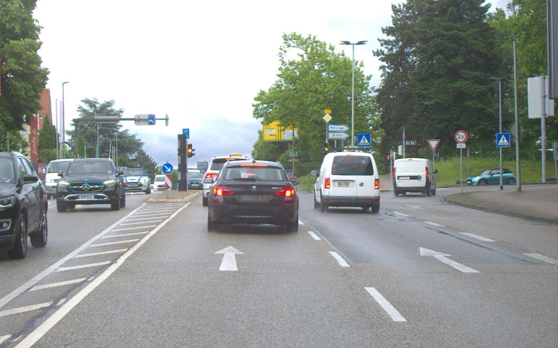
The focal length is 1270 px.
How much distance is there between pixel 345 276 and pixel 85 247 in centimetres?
634

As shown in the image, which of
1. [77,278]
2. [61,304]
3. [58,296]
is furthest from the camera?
[77,278]

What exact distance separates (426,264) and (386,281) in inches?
115

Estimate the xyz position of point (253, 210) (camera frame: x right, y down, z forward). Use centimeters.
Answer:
(-49, 70, 2440)

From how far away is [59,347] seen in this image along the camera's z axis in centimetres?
1003

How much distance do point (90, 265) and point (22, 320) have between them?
6121 mm

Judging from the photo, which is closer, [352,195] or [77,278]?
[77,278]

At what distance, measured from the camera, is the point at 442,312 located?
1260 centimetres

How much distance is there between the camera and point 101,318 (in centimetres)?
1181

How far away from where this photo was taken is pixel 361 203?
120 ft

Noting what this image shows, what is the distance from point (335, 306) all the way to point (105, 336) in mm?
3315

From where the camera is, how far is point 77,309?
1255 centimetres

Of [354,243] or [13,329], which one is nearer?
[13,329]

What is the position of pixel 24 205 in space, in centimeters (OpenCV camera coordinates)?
(-383, 48, 1904)

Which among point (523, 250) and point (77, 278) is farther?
point (523, 250)

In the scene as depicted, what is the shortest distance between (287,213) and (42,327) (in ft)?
43.7

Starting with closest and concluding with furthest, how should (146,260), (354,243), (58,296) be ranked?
(58,296) < (146,260) < (354,243)

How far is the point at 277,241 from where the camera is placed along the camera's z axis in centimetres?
2343

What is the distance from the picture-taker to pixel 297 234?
85.3ft

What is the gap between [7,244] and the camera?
746 inches

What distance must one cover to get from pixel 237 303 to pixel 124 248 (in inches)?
319

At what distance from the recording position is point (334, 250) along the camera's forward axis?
69.7 feet

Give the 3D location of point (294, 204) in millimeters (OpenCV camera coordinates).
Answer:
(306, 595, 24552)
